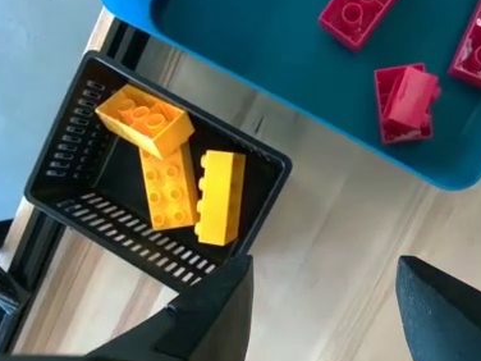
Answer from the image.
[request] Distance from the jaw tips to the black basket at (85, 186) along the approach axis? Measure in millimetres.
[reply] Estimated 209 millimetres.
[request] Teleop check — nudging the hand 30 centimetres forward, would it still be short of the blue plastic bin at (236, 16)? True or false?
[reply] false
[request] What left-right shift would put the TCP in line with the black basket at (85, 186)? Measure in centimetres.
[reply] 17.4 centimetres to the left or so.
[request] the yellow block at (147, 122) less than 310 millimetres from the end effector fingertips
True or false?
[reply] true
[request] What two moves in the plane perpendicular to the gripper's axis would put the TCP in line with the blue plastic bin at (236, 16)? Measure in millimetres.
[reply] Go 54 millimetres to the left and 82 millimetres up.
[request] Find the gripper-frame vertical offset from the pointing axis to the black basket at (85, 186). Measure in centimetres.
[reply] The up/down offset of the black basket at (85, 186) from the tool axis, in the gripper frame, is 4.0 centimetres down.
